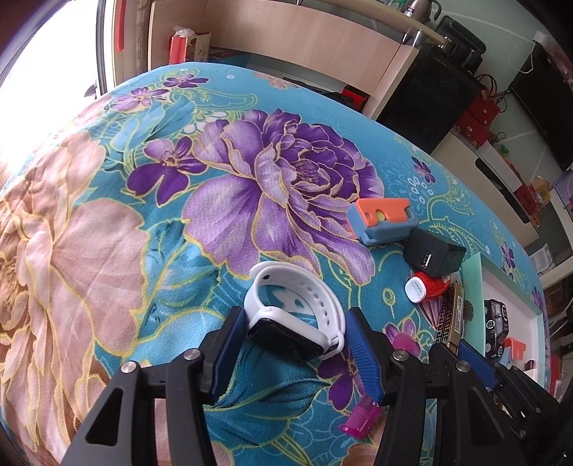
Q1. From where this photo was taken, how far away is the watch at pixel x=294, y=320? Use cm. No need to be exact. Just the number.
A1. 10

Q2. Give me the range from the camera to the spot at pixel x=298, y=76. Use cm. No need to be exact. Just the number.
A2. 127

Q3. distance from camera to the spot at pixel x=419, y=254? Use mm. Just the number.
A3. 161

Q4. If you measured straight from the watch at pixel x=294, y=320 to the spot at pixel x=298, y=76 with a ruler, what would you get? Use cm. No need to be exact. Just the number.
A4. 162

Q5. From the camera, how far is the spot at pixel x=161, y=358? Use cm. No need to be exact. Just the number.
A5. 9

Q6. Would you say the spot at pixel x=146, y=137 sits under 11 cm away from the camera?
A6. No

